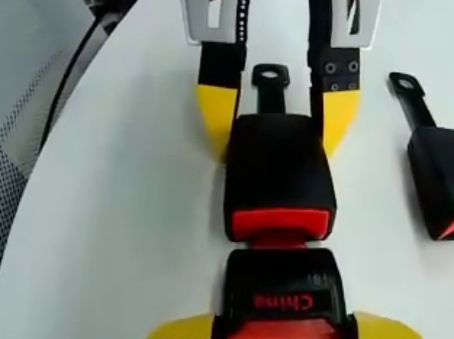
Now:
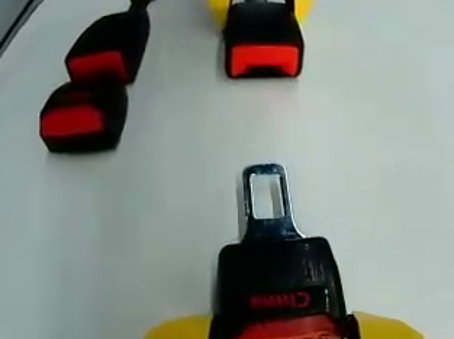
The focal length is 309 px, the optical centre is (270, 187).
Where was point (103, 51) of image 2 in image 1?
[305, 202]
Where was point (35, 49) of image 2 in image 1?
[116, 131]
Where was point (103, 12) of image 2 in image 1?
hidden
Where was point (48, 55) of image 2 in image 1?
[145, 149]
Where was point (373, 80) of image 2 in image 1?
out of view
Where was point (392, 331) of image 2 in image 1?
on the gripper
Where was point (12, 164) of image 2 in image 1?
out of view
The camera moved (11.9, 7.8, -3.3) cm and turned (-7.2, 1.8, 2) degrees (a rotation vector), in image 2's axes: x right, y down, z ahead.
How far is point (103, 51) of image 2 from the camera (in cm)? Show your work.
Match in image 1: (305, 202)
Lens distortion: too large to triangulate
Depth by eye ~ 16.5 cm
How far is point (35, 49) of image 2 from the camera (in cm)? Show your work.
Match in image 1: (116, 131)
Lens distortion: too large to triangulate
Depth by eye ~ 21.7 cm
